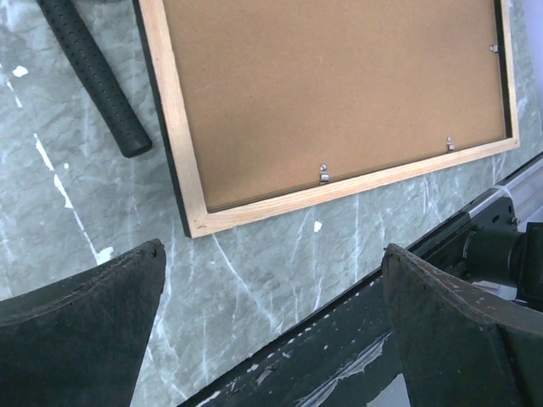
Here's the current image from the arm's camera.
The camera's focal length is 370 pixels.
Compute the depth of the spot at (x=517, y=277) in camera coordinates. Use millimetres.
363
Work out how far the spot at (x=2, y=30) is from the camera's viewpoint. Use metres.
0.223
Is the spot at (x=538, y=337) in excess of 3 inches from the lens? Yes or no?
no
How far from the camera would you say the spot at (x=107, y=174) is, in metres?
0.252
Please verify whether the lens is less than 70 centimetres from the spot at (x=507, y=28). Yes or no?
yes
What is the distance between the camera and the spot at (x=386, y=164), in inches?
14.1
